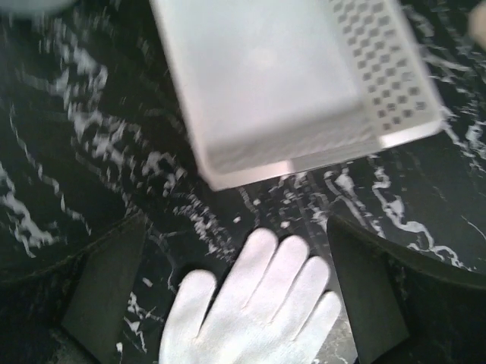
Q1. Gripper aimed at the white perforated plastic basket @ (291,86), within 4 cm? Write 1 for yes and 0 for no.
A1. 0

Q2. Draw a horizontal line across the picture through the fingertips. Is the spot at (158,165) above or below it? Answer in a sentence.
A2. In the picture, the spot at (158,165) is above the fingertips.

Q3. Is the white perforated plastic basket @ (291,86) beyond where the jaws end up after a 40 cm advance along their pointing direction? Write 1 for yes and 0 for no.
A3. 0

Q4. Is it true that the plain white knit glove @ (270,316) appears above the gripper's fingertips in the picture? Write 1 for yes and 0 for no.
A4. 0.

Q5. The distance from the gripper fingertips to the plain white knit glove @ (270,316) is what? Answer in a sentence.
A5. The Euclidean distance from the gripper fingertips to the plain white knit glove is 16.5 cm.

